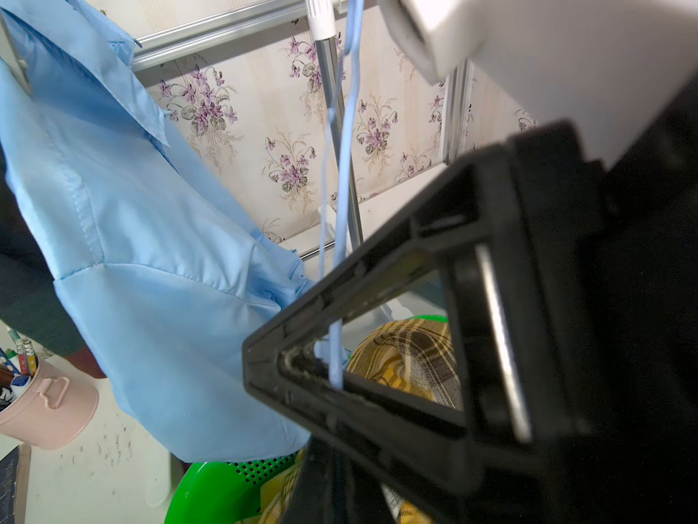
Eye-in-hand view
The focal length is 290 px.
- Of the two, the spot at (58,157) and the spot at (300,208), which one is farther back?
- It's the spot at (300,208).
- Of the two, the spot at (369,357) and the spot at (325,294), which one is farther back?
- It's the spot at (369,357).
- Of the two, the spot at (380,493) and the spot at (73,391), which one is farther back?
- It's the spot at (73,391).
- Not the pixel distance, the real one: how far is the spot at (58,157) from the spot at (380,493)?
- The distance is about 17.4 cm.
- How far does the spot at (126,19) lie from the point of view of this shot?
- It's roughly 39.3 cm from the lens.
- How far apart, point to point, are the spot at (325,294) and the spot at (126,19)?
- It's about 54.3 cm.
